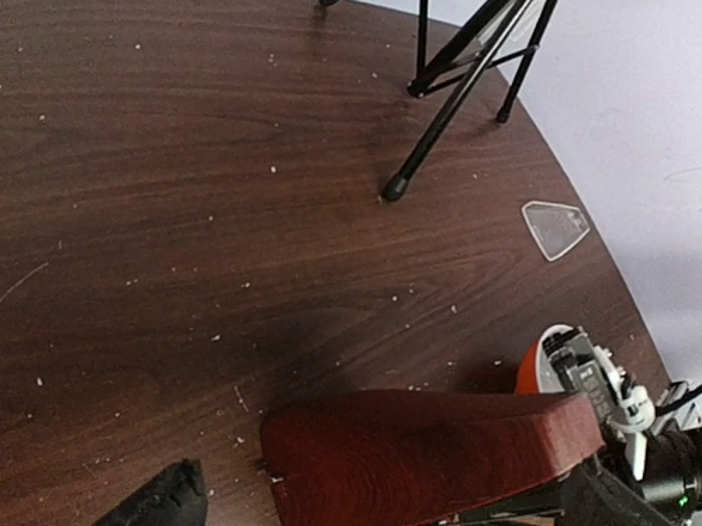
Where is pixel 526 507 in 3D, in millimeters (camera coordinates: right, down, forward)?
(95, 135, 224)

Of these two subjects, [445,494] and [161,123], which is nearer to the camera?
[445,494]

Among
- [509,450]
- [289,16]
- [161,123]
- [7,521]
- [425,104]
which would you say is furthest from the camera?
[425,104]

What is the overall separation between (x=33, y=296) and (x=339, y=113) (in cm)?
33.9

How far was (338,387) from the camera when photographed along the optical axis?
338 mm

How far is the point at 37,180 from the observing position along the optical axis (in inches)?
11.18

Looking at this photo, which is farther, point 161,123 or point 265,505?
point 161,123

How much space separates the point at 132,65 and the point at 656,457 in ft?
1.624

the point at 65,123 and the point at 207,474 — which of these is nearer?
the point at 207,474

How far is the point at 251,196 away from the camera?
374 millimetres

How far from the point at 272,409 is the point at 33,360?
0.159 m

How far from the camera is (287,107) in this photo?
1.443ft

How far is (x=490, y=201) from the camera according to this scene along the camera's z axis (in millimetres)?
544

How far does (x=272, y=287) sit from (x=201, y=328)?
0.212ft

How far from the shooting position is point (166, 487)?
0.083 metres

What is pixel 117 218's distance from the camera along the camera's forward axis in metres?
0.306

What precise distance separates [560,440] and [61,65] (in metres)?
0.434

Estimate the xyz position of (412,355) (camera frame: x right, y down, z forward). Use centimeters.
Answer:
(5.1, 7.6, 38.5)

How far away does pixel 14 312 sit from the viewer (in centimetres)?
24.3

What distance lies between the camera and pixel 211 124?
385 mm

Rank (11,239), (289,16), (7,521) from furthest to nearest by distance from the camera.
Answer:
(289,16)
(11,239)
(7,521)

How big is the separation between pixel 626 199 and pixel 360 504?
0.680 metres

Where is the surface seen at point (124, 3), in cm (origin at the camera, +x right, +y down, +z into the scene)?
(-23.3, -25.8, 39.2)
